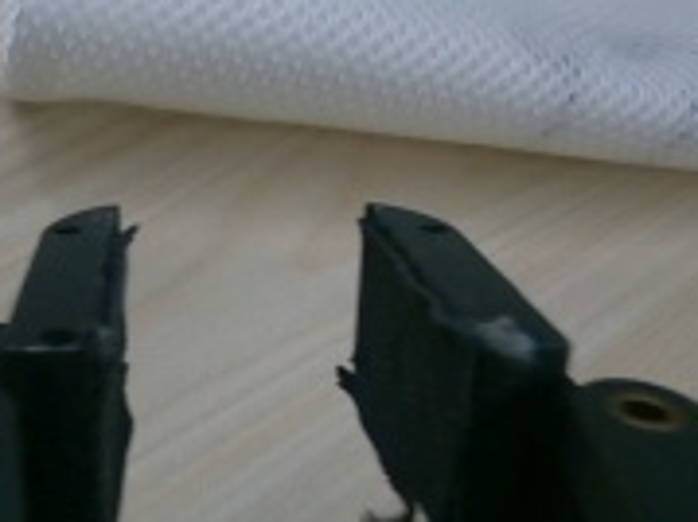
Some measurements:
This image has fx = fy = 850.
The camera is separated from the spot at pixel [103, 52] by 0.185 metres.
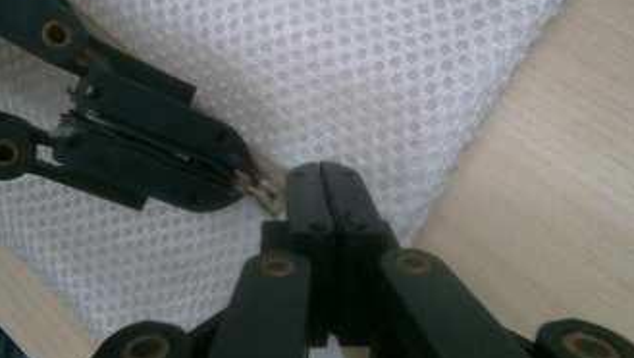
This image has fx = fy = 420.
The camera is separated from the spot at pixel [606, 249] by 0.106 metres.
